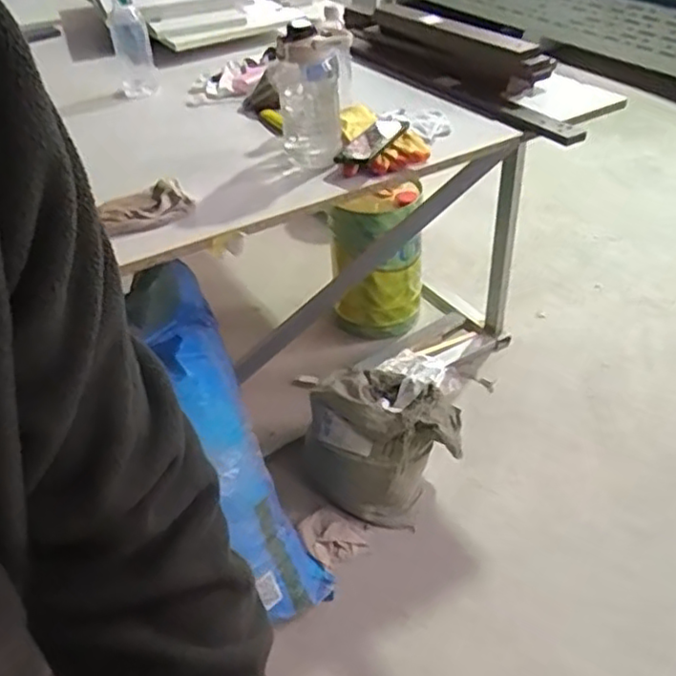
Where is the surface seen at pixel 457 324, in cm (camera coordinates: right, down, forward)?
(37.2, -4.3, 211.5)

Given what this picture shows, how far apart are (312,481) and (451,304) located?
0.823m

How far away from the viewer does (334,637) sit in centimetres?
138.3

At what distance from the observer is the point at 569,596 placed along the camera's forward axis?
142.5 cm

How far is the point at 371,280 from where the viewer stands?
1969 millimetres

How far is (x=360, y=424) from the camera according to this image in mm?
1510

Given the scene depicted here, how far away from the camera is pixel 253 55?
5.808 ft

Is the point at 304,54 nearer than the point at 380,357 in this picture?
Yes

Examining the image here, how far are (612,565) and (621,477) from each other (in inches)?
10.91

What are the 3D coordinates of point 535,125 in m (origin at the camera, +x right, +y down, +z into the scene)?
(0.378, -0.407, 1.304)

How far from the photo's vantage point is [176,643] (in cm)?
35.5

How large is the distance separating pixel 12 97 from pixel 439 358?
1781mm

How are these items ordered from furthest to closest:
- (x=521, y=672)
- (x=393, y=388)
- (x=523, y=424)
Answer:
(x=523, y=424), (x=393, y=388), (x=521, y=672)

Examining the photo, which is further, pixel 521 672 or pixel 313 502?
pixel 313 502

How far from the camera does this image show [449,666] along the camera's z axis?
1.332 m

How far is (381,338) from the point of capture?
209.8 centimetres

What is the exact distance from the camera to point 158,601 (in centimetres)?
35.3

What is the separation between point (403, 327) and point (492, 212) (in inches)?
17.16

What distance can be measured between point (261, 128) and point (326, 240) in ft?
3.243

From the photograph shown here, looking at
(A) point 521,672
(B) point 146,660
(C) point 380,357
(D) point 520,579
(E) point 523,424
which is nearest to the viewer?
(B) point 146,660

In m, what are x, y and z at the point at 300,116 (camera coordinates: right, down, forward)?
(-0.068, -0.399, 1.229)

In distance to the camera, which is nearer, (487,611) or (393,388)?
(487,611)

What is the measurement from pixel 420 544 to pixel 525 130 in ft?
2.986
